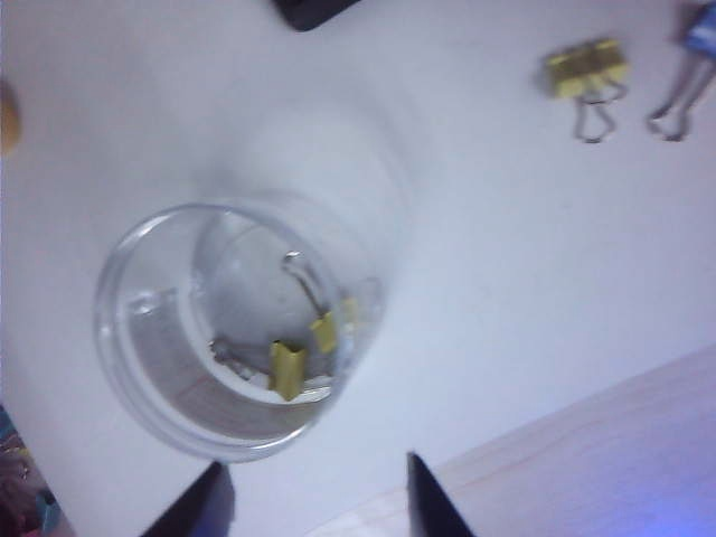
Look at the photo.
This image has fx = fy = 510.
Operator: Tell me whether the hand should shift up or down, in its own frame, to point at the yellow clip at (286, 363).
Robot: down
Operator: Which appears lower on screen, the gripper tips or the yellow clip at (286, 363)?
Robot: the gripper tips
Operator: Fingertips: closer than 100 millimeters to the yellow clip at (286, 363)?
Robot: no
